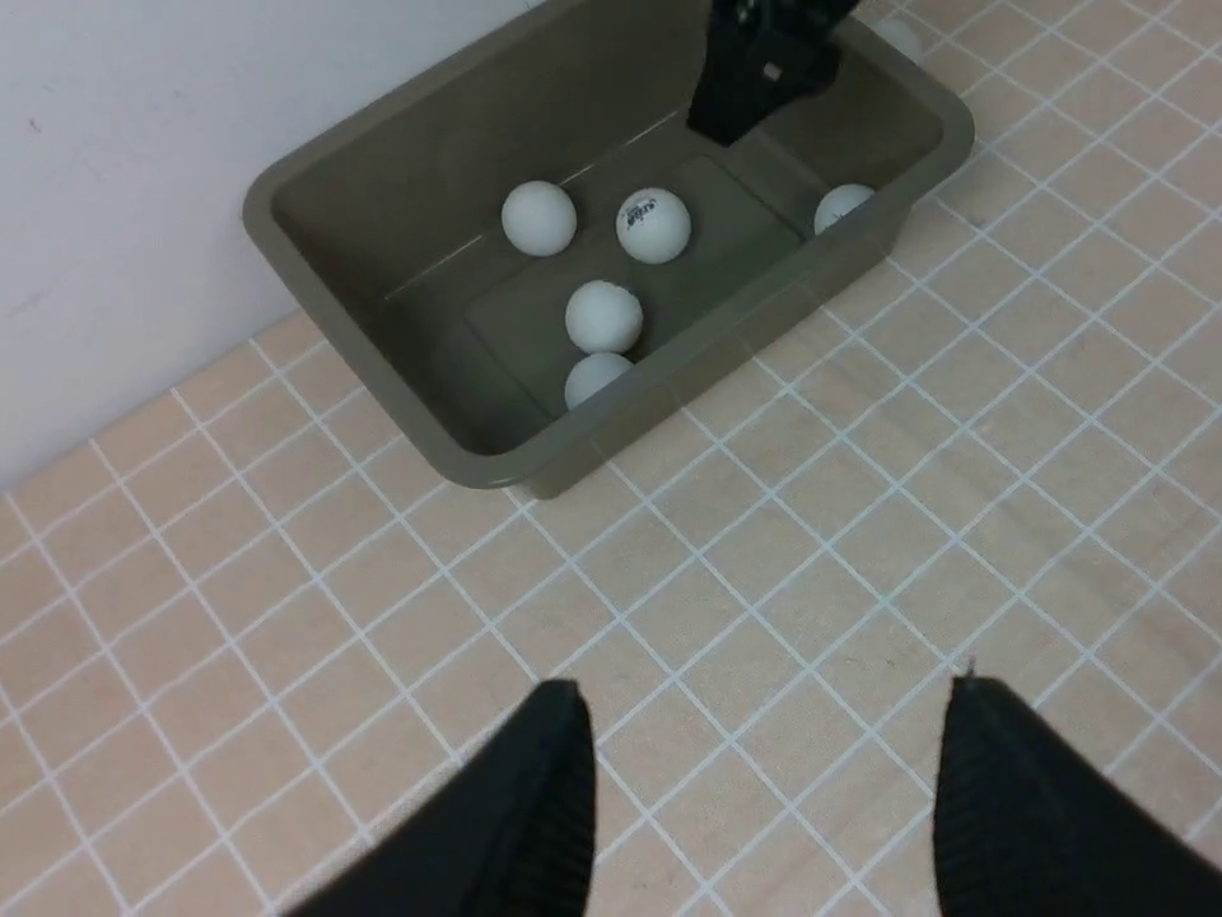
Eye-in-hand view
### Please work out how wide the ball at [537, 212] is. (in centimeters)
3.9 centimeters.

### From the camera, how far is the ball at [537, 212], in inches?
24.3 inches.

